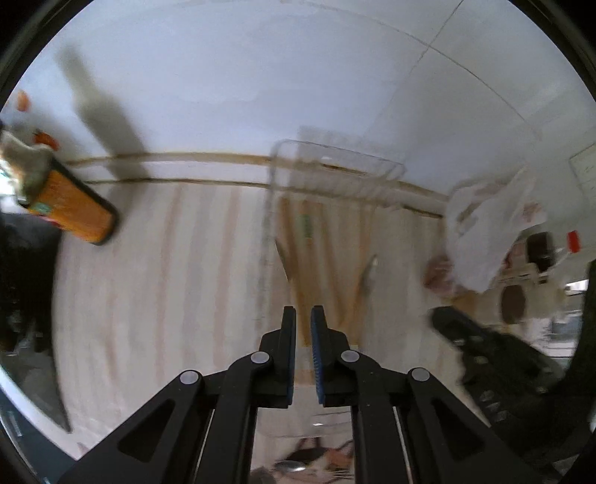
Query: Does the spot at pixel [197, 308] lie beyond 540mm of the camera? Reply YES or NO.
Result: NO
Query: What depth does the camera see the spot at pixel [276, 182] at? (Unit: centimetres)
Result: 28.2cm
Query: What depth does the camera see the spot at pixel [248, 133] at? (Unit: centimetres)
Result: 20.8cm
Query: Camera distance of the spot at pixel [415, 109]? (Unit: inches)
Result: 6.1in
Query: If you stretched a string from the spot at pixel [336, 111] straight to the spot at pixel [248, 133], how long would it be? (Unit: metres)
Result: 0.091m
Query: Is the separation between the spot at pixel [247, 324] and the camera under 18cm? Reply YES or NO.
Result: NO
